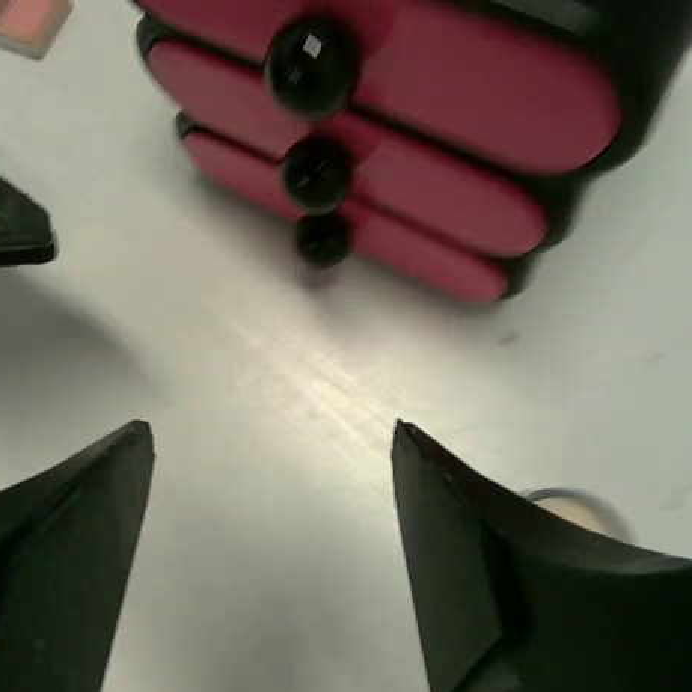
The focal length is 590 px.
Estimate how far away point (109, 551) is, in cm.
11.6
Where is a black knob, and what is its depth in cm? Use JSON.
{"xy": [312, 67], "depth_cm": 17.8}
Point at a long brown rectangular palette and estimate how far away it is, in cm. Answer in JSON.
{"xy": [20, 26], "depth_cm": 37.5}
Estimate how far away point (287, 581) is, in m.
0.29
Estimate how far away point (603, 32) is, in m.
0.14
